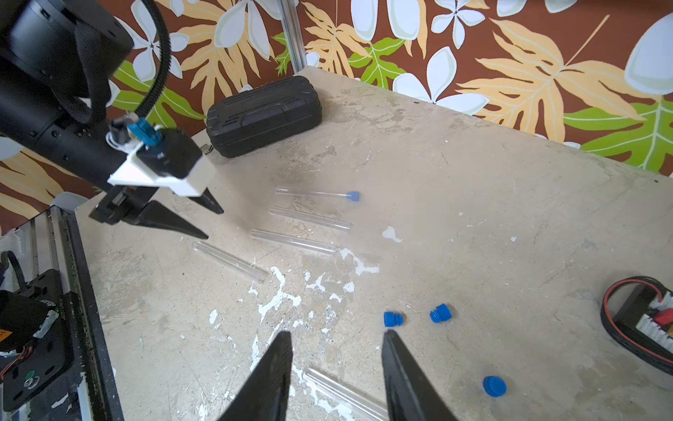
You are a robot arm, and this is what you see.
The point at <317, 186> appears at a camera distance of 0.440 metres.
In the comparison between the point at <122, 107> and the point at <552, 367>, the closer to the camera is the point at <552, 367>.
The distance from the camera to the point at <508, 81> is 0.430 metres.
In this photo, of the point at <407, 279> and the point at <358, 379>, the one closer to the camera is the point at <358, 379>.
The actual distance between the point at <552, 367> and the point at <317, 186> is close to 0.375 metres.
